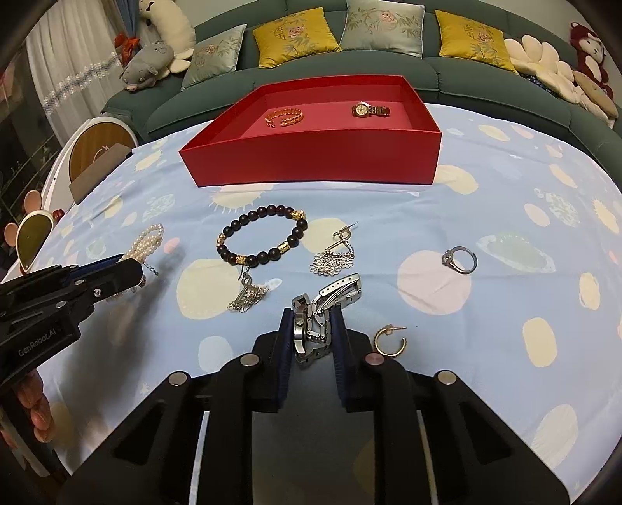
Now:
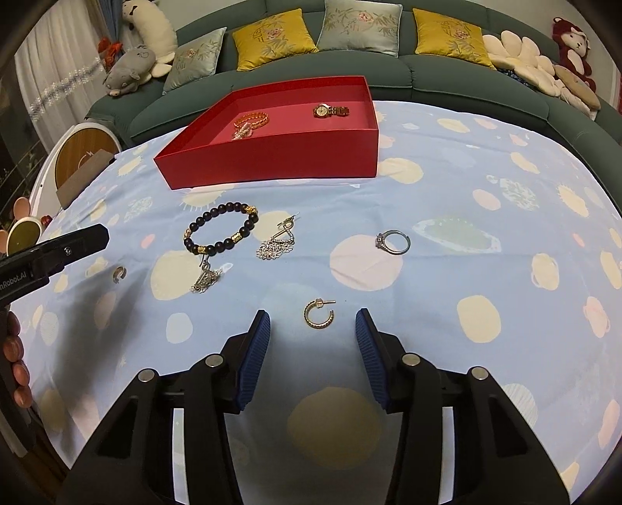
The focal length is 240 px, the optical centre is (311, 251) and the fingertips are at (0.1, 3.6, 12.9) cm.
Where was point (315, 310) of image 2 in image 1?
[385, 338]
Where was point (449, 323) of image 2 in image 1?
[515, 347]
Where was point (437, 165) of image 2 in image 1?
[487, 175]
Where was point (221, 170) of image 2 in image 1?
[256, 168]
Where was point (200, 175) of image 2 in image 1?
[231, 172]
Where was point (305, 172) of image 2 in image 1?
[355, 175]
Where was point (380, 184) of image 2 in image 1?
[438, 193]
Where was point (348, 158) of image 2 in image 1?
[405, 161]
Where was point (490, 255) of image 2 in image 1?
[545, 274]
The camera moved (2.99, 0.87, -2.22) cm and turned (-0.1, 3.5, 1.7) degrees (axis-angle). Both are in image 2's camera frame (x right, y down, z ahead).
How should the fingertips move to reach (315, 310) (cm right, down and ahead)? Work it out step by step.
Same point in image 1: (385, 338)
Lens distortion: too large to triangulate
Depth by eye ~ 13.9 cm
Right of the camera = (x - centre x) * depth / focal length = (315 - 311) * 13.9 / 240 = 0.2 cm
Down from the camera = (y - centre y) * depth / focal length = (310 - 251) * 13.9 / 240 = 3.4 cm
From the fingertips = (right, down, depth) - fingertips = (0.2, 3.4, 13.9) - (0.1, 3.6, 12.9) = (0.1, -0.2, 1.0) cm
Between the fingers? maybe
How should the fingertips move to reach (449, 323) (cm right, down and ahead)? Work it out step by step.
Same point in image 1: (515, 347)
Lens distortion: too large to triangulate
Depth by eye ~ 11.9 cm
Right of the camera ~ 8.1 cm
Down from the camera ~ 4.2 cm
From the fingertips = (right, down, depth) - fingertips = (8.1, 4.2, 11.9) - (0.1, 3.6, 12.9) = (8.0, 0.6, -1.0) cm
Between the fingers? no
